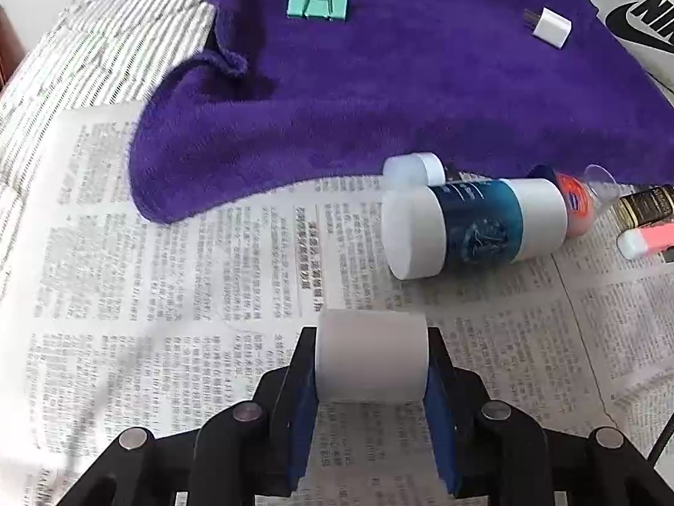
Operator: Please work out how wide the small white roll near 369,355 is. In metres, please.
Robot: 0.030 m
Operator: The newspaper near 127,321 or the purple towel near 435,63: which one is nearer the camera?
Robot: the newspaper
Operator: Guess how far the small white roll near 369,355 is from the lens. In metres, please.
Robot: 0.096 m
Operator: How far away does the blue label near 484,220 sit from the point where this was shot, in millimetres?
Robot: 138 mm
